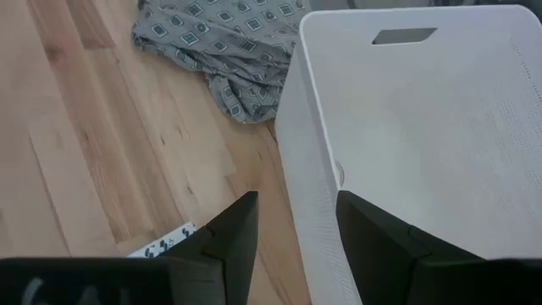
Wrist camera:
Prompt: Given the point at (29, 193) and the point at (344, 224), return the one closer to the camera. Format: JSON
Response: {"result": "point at (344, 224)"}

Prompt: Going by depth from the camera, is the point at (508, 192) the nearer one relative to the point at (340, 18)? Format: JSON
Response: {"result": false}

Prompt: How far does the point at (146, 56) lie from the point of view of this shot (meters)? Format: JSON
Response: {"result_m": 0.407}

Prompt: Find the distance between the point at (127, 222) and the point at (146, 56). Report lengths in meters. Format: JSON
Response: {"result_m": 0.240}

